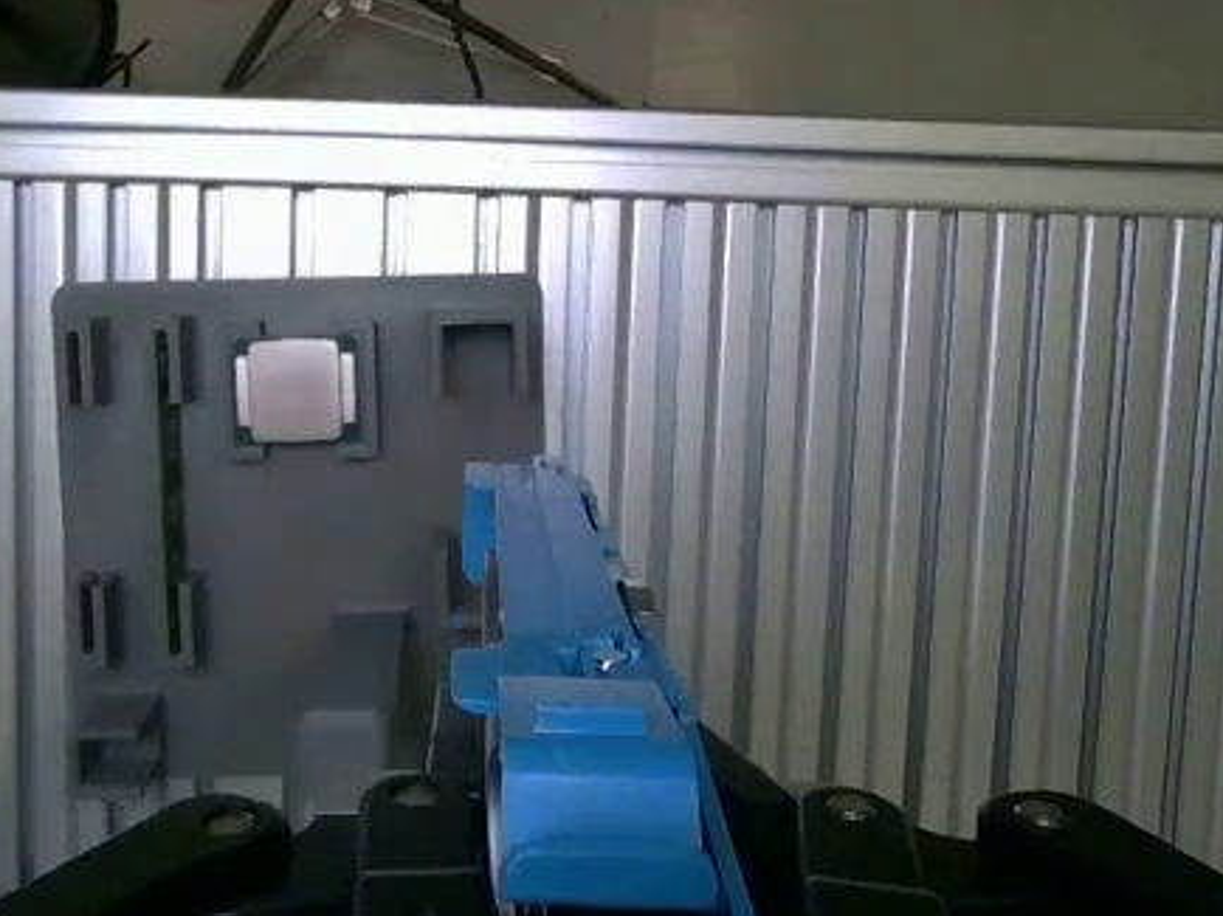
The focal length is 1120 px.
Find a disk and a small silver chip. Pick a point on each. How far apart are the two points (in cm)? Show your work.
Disk: pixel (548, 615), depth: about 16.0 cm
Small silver chip: pixel (300, 390), depth: about 46.0 cm
Gap across the image: about 8.3 cm
Depth gap = 46.0 - 16.0 = 30.0 cm
Total distance = sqrt(gap across the image^2 + depth gap^2) = sqrt(8.3^2 + 30.0^2) = 31.1 cm
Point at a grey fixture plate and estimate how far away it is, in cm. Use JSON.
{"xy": [410, 500], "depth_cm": 47.3}
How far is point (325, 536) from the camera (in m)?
0.473
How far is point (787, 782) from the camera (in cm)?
49.2
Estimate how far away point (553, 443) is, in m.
0.486
